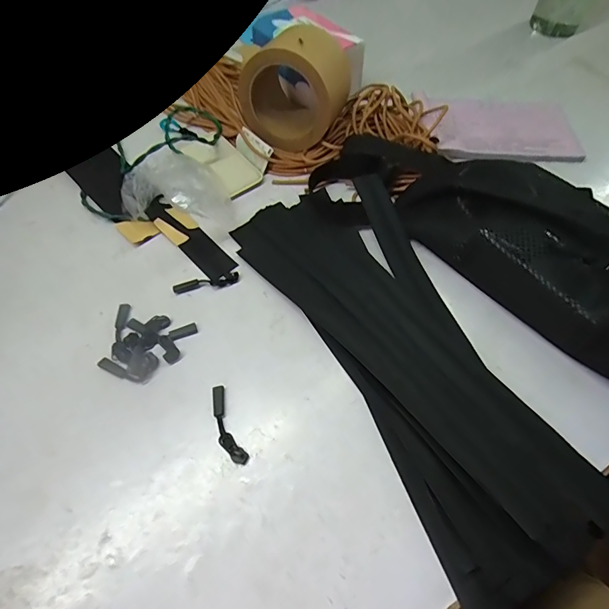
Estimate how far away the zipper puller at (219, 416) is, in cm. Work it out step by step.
Opposite edges: (213, 387), (241, 465)
Actual size ≈ 6.4 cm
Size in pixels = √((241 − 213)² + (465 − 387)²) = 83 px
Focal length ≈ 410 px
Depth = focal length × actual size ÷ size in pixels = 410 × 6.4 ÷ 83 = 31.6 cm
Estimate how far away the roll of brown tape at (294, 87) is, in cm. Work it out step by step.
Opposite edges: (295, 25), (295, 152)
Actual size ≈ 14.0 cm
Size in pixels = 152 − 25 = 127 px
Depth = focal length × actual size ÷ size in pixels = 410 × 14.0 ÷ 127 = 45.2 cm
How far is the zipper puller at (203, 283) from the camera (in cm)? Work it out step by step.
Opposite edges: (172, 290), (239, 277)
Actual size ≈ 6.3 cm
Size in pixels = √((239 − 172)² + (290 − 277)²) = 68 px
Depth = focal length × actual size ÷ size in pixels = 410 × 6.3 ÷ 68 = 38.0 cm
